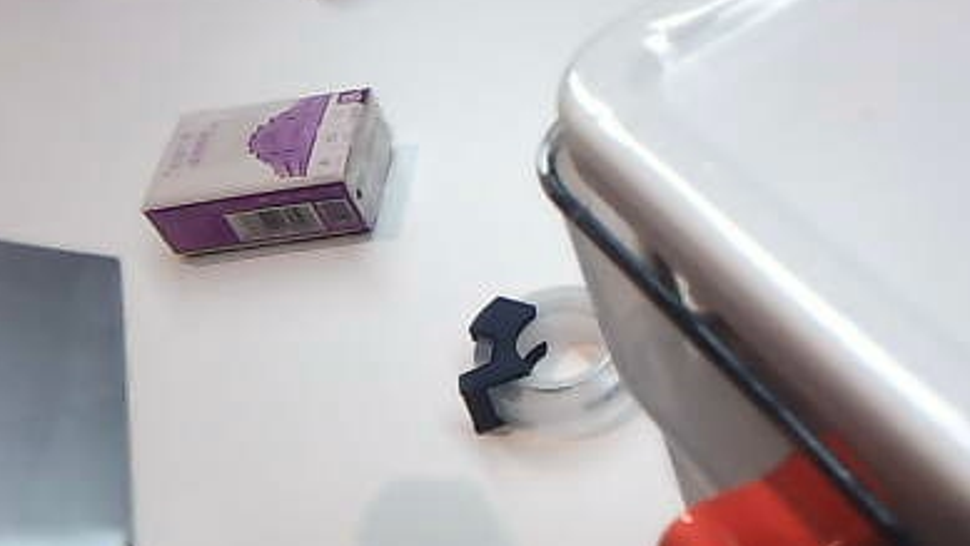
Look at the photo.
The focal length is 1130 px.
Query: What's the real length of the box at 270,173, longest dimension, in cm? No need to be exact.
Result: It comes to about 8 centimeters.
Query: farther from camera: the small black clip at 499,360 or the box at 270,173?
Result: It would be the box.
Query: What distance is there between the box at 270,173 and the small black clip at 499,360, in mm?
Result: About 126 millimeters, straight-line.
